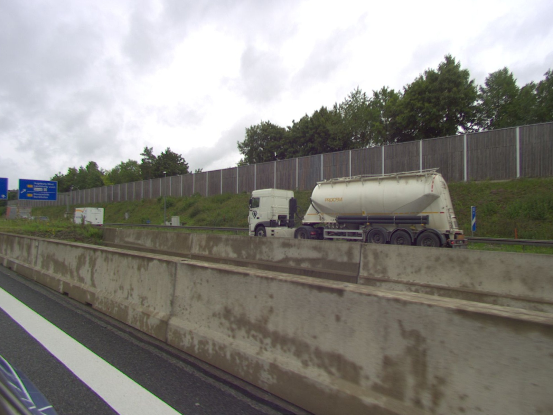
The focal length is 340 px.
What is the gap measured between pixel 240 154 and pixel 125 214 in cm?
2674

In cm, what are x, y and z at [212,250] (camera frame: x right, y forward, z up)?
(-189, 1028, -124)

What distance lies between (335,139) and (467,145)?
16805mm

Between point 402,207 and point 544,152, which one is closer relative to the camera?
point 402,207

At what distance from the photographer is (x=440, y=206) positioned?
15286mm

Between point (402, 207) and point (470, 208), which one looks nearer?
point (470, 208)

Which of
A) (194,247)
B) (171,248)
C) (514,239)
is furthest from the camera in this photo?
(514,239)

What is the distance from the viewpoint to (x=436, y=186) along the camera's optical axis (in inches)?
605

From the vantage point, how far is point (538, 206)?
22346 mm

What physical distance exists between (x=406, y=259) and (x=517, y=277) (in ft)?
5.59

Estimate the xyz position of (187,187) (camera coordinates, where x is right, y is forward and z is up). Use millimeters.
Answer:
(-15849, 62279, 3534)

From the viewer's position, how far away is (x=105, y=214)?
4702 cm

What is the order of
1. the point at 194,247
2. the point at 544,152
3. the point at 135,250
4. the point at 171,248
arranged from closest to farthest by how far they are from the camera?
1. the point at 194,247
2. the point at 171,248
3. the point at 135,250
4. the point at 544,152

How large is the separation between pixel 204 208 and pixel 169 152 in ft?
101

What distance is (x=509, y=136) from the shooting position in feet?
91.7

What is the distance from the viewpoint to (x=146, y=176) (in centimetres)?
7621

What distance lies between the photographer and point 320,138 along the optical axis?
43797mm

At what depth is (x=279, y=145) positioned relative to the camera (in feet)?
156

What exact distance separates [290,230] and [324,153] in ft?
78.0

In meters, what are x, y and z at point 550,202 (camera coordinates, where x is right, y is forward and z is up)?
(18.47, 22.51, 0.35)

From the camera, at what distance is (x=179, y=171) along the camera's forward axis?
7076 cm

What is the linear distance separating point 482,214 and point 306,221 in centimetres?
1114

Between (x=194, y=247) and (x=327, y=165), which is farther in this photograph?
(x=327, y=165)
